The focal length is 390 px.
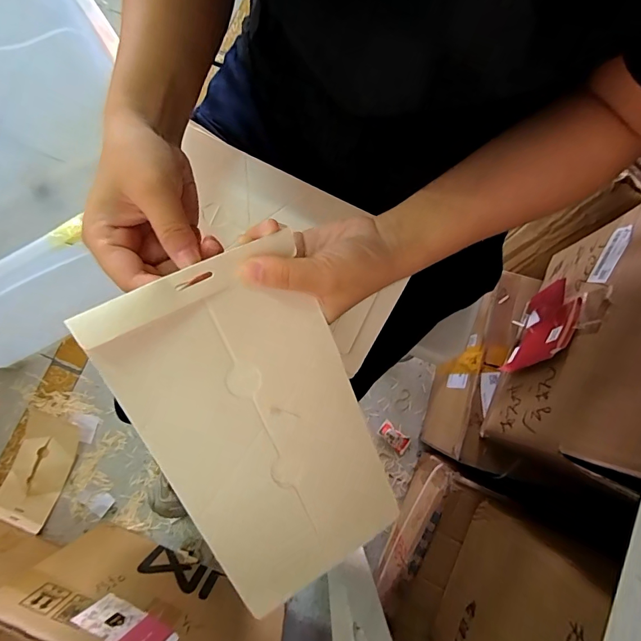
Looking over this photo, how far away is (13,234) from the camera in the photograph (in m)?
0.907

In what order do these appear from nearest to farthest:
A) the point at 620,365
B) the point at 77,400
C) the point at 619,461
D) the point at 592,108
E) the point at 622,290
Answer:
the point at 592,108 < the point at 619,461 < the point at 620,365 < the point at 622,290 < the point at 77,400

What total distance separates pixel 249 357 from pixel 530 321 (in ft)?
1.778

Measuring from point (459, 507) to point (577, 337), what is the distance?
1.023 ft

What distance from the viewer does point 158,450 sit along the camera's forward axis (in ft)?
0.731

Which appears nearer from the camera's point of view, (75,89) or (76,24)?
(76,24)

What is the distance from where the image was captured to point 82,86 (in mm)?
934

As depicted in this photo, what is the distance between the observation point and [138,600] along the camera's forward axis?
65.0cm

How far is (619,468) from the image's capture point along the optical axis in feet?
1.118

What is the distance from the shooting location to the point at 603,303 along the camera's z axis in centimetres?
45.5

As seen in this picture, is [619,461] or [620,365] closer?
[619,461]

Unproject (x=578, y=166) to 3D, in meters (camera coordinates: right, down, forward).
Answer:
(0.170, -0.101, 0.256)

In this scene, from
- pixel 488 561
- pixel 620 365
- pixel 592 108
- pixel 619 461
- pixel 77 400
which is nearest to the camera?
pixel 592 108

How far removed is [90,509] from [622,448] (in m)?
0.964

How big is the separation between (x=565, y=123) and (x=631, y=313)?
25.8 cm

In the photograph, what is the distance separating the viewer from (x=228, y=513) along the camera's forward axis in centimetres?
24.7

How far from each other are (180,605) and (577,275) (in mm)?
835

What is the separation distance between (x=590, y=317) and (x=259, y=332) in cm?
42.7

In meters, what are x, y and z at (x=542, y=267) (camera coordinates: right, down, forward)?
(0.402, -0.096, 0.699)

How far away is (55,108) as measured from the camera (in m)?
0.939

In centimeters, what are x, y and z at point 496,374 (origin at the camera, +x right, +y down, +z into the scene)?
(28.8, 8.9, 63.3)

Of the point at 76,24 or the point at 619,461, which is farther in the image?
the point at 76,24

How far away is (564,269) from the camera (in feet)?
1.918
